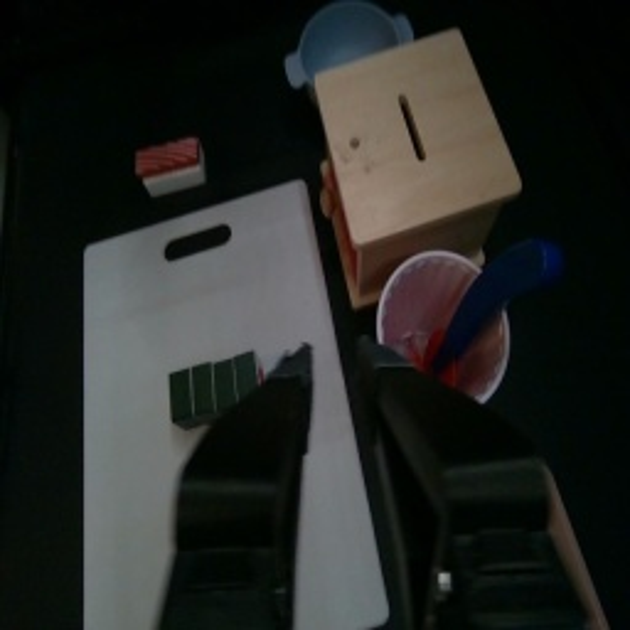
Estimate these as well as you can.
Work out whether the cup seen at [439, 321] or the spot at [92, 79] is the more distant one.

The spot at [92, 79] lies farther out.

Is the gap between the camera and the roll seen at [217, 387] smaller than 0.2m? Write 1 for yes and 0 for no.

0

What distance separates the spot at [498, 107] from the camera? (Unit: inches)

18.8in or so.

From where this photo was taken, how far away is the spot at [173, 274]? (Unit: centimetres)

The camera is 43.9cm from the spot at [173, 274].

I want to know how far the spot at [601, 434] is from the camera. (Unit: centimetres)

It's 36.9cm away.

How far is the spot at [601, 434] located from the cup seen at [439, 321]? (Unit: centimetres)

Around 17.6cm, point to point.

